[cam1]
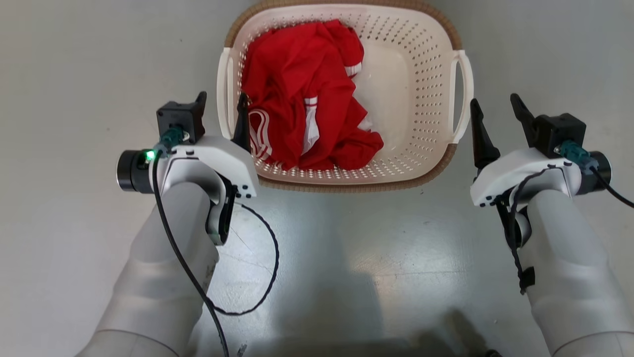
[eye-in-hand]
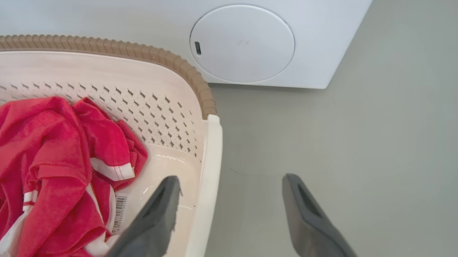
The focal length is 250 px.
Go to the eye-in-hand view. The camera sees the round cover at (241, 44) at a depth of 284 millimeters.
